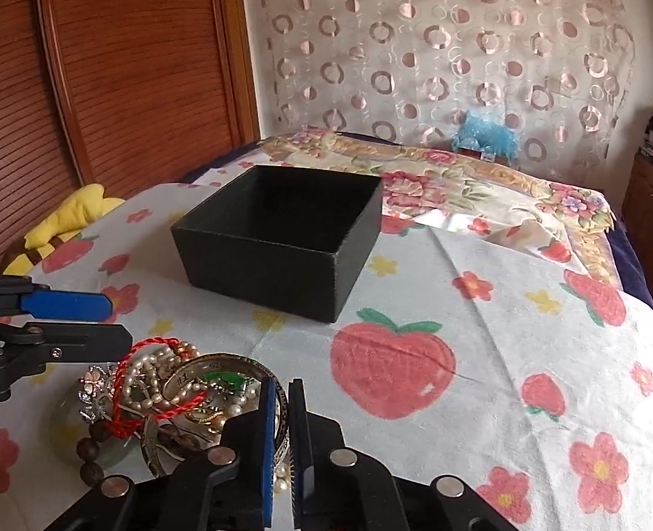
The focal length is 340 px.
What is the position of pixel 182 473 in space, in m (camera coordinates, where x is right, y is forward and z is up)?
(-0.032, 0.062, -0.047)

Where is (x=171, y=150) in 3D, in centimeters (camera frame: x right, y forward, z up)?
(-51.3, 103.5, 40.8)

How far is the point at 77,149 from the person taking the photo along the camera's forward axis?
69.8 cm

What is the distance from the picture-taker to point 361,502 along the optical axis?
0.193 ft

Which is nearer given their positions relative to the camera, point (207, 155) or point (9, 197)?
point (9, 197)

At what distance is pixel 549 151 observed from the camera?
1.58 m

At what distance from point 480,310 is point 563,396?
0.09m

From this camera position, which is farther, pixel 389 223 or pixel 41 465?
pixel 389 223

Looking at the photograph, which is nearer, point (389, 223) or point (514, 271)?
point (514, 271)

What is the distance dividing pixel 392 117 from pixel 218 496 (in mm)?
2153

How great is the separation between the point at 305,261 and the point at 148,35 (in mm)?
1079

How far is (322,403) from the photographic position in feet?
0.59

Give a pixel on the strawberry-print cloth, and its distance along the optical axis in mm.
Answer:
(504, 403), 172 mm

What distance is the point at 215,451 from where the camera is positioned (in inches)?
2.85

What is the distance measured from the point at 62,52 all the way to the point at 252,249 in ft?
2.95

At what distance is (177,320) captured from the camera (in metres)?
0.23

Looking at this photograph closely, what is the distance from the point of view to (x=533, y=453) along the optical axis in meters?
0.14

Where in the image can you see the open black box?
(283, 241)

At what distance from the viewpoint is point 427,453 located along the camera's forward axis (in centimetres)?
15.2
